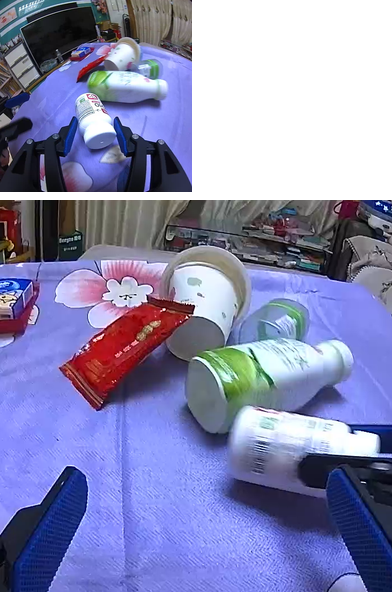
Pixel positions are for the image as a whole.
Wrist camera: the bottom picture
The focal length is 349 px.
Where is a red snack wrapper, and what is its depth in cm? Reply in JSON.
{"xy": [126, 349], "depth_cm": 27.0}
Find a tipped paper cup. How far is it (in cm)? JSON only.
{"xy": [206, 298], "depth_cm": 29.5}
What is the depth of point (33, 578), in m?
0.069
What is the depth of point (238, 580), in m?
0.161
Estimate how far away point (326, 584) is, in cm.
16.2
